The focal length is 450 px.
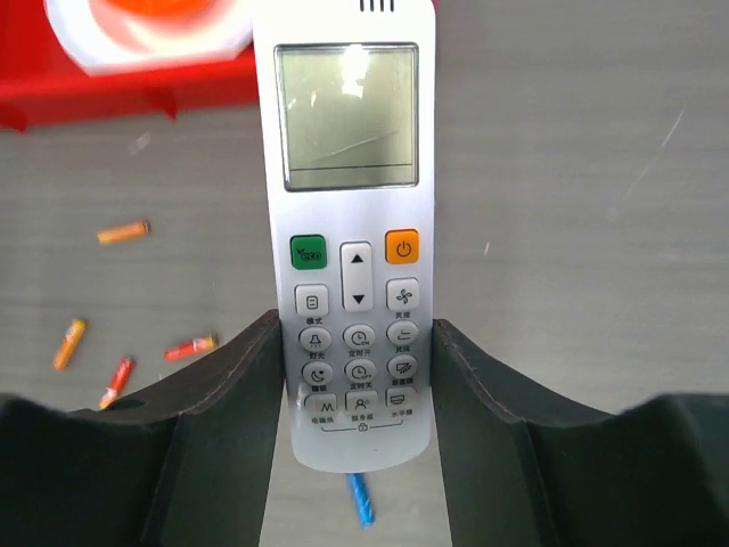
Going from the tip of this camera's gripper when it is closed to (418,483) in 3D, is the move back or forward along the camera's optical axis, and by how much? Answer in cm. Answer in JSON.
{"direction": "forward", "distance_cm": 17.4}

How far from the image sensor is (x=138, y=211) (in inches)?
14.84

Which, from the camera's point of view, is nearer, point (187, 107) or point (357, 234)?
point (357, 234)

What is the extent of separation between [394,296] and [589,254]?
25.4 cm

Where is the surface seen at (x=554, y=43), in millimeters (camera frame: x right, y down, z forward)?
(148, -181, 348)

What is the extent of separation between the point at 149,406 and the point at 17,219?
0.425 metres

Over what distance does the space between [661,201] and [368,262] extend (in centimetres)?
29.9

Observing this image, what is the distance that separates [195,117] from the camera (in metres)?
0.380

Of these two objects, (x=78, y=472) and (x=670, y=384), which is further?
(x=670, y=384)

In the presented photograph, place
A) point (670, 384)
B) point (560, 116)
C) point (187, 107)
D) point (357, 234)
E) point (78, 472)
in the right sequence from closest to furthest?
point (78, 472), point (357, 234), point (670, 384), point (560, 116), point (187, 107)

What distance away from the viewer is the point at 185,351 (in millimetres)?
349

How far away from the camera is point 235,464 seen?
93 mm

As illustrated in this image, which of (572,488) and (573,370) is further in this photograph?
(573,370)

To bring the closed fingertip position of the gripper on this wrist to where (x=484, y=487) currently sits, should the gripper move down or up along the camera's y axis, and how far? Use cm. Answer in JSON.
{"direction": "down", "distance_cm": 2.2}

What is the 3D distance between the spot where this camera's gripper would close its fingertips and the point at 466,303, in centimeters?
20.0

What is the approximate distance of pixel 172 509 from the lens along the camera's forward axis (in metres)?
0.066

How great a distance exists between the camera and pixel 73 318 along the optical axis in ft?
1.223

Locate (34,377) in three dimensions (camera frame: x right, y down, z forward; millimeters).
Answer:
(-279, 88, 371)

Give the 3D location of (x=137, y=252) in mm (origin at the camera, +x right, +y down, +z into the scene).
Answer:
(-192, -17, 373)

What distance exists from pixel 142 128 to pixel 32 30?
15.3 centimetres

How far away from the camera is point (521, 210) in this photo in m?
0.337

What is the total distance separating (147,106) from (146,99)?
0.076ft

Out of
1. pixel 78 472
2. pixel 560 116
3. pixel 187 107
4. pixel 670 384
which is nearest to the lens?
pixel 78 472

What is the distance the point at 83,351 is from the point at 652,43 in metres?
0.516

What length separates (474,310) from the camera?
1.091ft

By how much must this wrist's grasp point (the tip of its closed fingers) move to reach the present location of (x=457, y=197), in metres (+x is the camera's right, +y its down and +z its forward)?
(0.073, -0.076, 0.195)

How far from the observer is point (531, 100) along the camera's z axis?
1.133 feet
